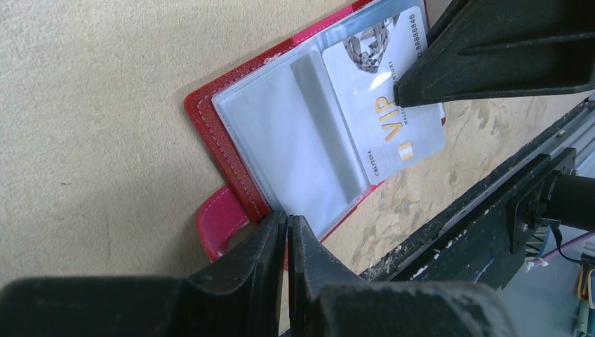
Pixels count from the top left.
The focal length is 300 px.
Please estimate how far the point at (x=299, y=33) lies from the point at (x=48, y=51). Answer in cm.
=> My estimate is 9.6 centimetres.
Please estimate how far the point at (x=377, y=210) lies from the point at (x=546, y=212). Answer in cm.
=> My estimate is 28.8 centimetres.
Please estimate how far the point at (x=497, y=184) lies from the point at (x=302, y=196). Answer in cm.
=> My estimate is 27.0 centimetres.
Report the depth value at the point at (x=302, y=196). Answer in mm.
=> Close to 152 millimetres.
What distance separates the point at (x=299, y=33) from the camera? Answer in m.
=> 0.141 metres from the camera.
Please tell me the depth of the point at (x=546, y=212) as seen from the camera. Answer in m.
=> Roughly 0.357 metres.
